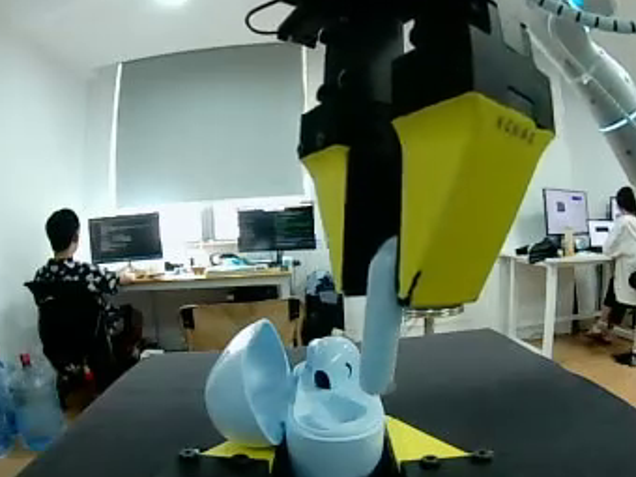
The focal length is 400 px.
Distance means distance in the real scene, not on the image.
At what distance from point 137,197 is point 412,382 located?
286.4cm

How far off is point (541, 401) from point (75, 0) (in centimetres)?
286.9

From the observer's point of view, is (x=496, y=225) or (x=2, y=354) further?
(x=2, y=354)

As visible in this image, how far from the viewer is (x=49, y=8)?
1773mm

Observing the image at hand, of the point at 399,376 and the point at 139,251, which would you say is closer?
the point at 399,376

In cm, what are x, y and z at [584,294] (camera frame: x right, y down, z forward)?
(235.1, 45.1, 288.4)

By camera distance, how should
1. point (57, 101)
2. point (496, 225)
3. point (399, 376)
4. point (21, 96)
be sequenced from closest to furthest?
1. point (496, 225)
2. point (399, 376)
3. point (21, 96)
4. point (57, 101)

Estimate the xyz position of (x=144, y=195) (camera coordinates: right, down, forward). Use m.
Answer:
(-1.344, -0.353, 2.856)

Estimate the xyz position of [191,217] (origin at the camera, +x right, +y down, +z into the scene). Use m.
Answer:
(-0.951, -0.165, 2.871)

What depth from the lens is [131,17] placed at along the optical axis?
2.20 metres

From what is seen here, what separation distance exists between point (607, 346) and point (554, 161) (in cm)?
155.3

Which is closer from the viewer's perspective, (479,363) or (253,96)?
(479,363)

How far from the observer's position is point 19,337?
75.21 inches

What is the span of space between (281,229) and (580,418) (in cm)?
247.4

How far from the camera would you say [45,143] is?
2.30 m

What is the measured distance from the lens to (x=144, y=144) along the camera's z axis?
2859 millimetres

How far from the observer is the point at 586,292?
9.465 ft

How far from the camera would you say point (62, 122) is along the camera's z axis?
2.50 m

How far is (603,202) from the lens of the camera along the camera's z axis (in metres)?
2.86

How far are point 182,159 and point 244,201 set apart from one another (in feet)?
1.95

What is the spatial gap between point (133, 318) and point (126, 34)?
80.49 inches

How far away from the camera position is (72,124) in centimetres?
262.0

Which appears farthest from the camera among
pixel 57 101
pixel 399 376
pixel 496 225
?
pixel 57 101
